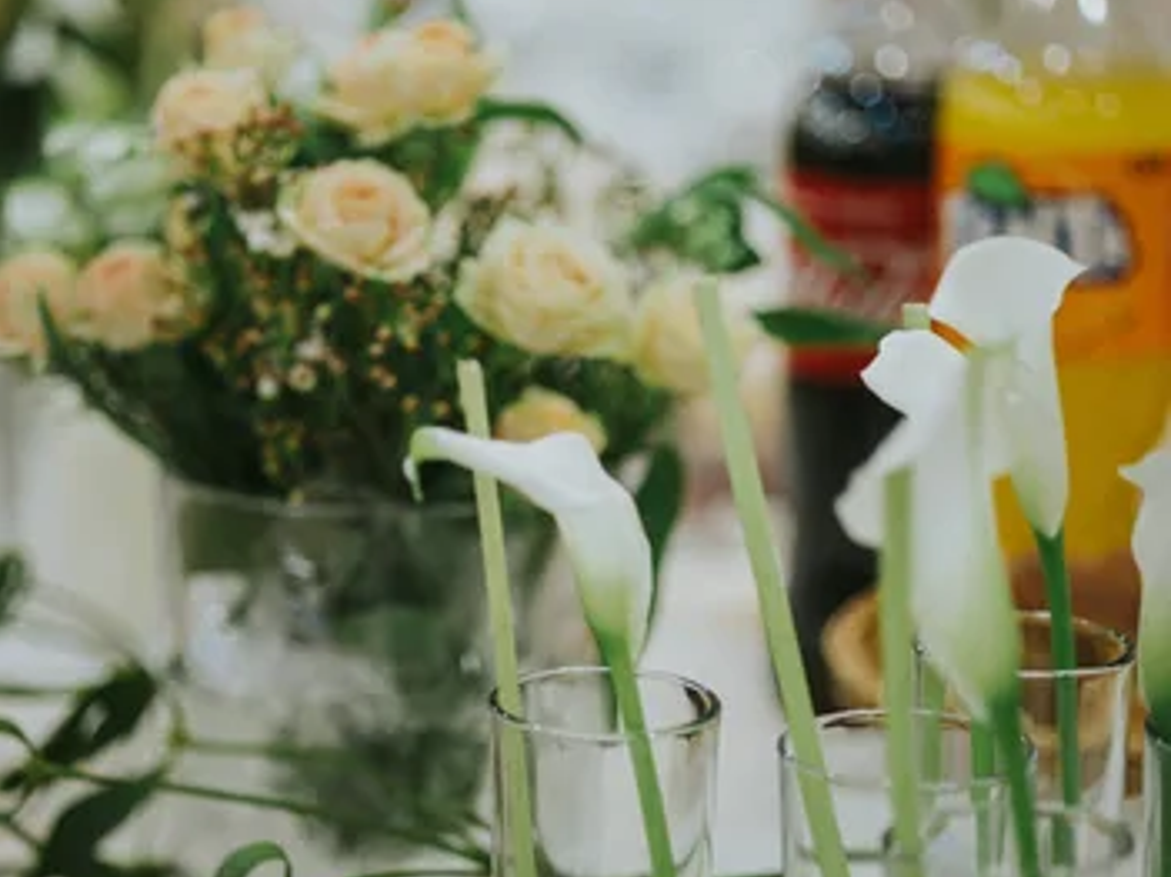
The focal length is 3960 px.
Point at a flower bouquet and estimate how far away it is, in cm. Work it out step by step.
Pixel: (348, 351)
Opposite edges: (315, 58), (402, 825)
Span in pixels = √((402 − 315)² + (825 − 58)²) = 772 px
Physical span ≈ 27.9 cm
Distance from the camera = focal length × physical span / span in pixels = 3960 × 27.9 / 772 = 143.1 cm
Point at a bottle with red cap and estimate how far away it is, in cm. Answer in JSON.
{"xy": [862, 215], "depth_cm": 166.3}
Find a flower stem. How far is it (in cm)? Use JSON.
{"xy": [789, 661], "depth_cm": 111.0}
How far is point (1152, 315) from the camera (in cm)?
154.5
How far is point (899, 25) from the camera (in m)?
1.790
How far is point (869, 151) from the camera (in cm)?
171.8
